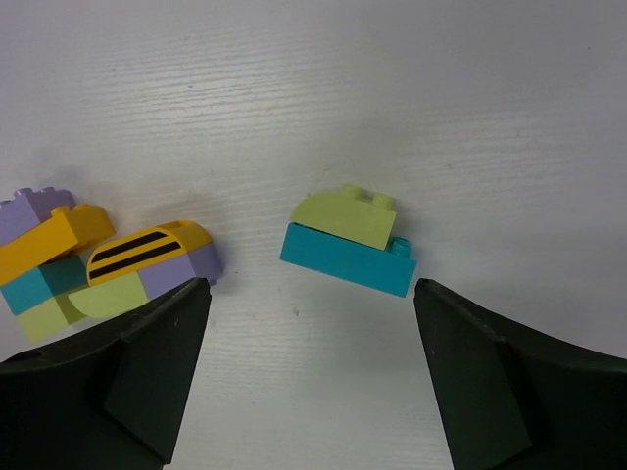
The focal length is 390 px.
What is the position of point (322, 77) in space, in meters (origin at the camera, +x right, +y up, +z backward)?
(0.007, 0.081, -0.202)

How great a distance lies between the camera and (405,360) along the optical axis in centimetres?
21.7

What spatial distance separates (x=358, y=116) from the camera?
20.2 centimetres

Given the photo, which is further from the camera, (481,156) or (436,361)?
(481,156)

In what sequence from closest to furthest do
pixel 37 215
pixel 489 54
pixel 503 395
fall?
pixel 503 395 → pixel 489 54 → pixel 37 215

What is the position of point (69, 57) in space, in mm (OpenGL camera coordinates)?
(-142, 104, -225)

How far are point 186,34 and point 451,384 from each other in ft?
0.698

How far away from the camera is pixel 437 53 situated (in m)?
0.190

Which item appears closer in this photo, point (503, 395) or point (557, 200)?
point (503, 395)

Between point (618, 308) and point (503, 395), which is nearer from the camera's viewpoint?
point (503, 395)

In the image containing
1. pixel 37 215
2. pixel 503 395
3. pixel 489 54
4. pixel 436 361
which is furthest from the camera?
pixel 37 215

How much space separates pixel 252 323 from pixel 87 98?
0.166 m

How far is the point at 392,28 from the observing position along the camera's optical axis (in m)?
0.192

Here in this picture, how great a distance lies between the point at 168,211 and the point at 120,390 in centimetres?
15.7

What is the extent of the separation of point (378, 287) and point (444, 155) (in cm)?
7.6

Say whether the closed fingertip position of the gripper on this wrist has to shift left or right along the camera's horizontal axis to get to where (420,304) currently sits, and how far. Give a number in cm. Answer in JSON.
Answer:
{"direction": "right", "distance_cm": 4.1}

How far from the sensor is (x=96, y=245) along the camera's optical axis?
0.784 ft

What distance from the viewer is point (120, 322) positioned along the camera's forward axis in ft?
0.326

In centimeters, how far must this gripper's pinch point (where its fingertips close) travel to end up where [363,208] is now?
4.9

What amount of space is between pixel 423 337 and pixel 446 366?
25 mm

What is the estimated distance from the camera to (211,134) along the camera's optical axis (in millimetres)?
217

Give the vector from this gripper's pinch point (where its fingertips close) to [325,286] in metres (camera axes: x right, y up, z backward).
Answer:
(0.009, -0.009, -0.069)

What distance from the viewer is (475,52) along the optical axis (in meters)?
0.187

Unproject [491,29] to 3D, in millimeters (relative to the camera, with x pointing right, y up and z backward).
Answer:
(88, 98, -185)

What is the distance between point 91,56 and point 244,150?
0.108 meters

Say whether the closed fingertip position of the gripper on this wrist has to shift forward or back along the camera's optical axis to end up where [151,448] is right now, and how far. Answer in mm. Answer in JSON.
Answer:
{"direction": "back", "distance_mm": 49}

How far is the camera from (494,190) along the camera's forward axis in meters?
0.195
